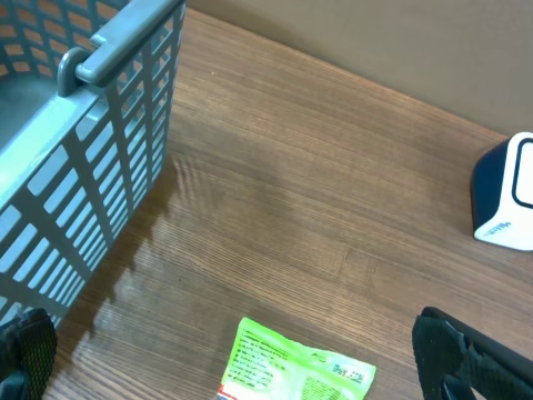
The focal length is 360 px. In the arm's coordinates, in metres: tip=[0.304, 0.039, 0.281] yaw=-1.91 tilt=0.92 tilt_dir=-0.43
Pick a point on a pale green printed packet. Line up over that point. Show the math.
Pale green printed packet: at (278, 370)
Where the gripper would land: (196, 365)
Gap right in the image ≈ 0.077 m
Gap up in the image ≈ -0.004 m
Image right, in the arm's axes = (cos(yaw), sin(yaw)) = (cos(-1.91), sin(-1.91)) = (-0.333, -0.943)
Image up, in the arm's axes = (-sin(yaw), cos(yaw)) = (0.943, -0.333)
Move = gap right × image right + gap up × image up = 0.077 × (-0.333, -0.943) + (-0.004) × (0.943, -0.333) = (-0.029, -0.071) m
Target = tip + move = (0.304, 0.039) + (-0.029, -0.071) = (0.275, -0.032) m
Length of the move = √((-0.029)² + (-0.071)²) = 0.077 m
Lined up already (within 0.02 m)? 0.077 ≥ 0.02, so no
